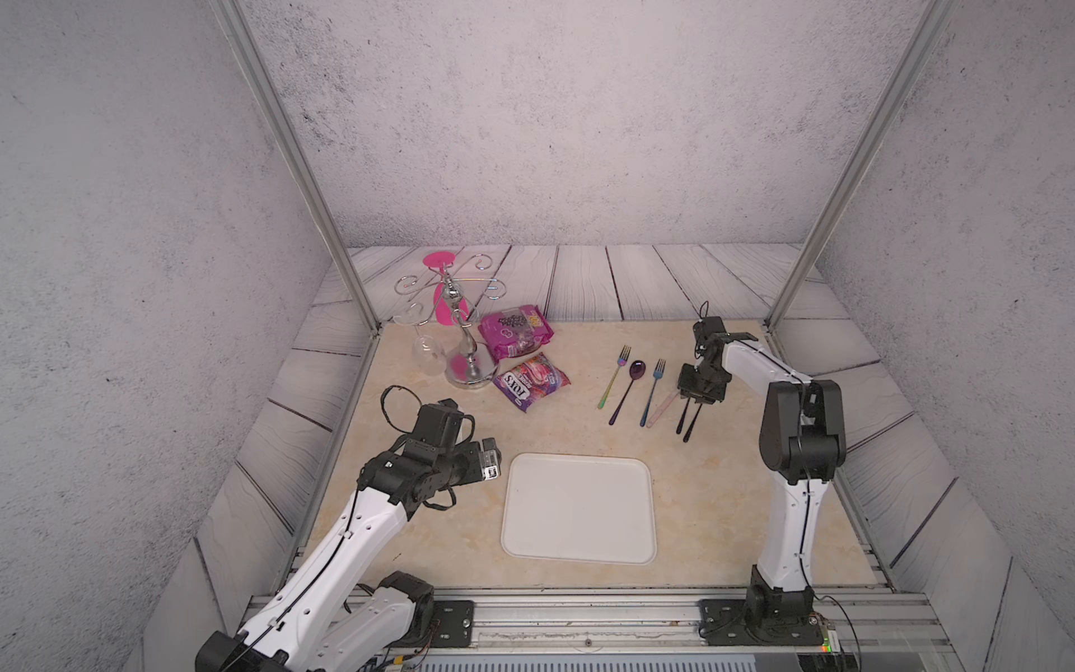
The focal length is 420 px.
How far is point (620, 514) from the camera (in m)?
0.87
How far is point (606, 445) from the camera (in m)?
0.98
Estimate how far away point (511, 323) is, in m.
1.13
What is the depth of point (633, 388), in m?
1.08
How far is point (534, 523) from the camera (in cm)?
85.9
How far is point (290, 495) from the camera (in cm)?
88.7
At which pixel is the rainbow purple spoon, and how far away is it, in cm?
(636, 371), 110.9 cm
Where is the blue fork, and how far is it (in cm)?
(659, 367), 112.6 cm
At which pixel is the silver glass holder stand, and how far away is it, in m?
(470, 364), 1.119 m
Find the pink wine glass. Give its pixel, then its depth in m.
(449, 307), 0.972 m
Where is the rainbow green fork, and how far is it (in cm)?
(622, 361), 114.5 cm
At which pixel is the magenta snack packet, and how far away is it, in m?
(520, 330), 1.133 m
